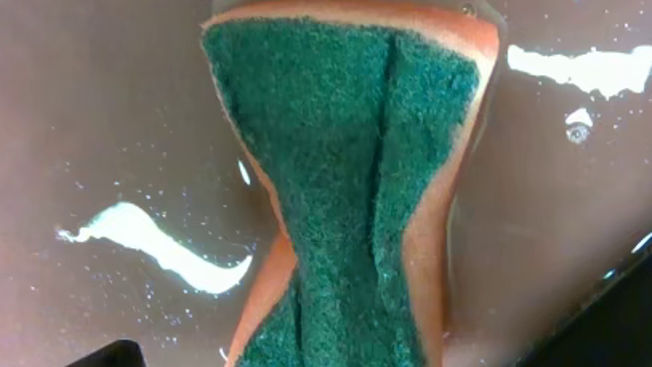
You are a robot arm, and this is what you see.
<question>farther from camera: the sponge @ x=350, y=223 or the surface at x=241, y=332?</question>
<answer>surface at x=241, y=332</answer>
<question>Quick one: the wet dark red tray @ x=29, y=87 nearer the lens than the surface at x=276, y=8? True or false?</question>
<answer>False</answer>
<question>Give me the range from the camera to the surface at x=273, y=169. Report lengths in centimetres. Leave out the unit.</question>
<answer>9.6</answer>
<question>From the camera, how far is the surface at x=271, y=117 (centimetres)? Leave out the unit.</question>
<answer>9.2</answer>
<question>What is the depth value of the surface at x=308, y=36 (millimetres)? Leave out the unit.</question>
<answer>85</answer>
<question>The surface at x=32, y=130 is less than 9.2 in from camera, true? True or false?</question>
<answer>True</answer>
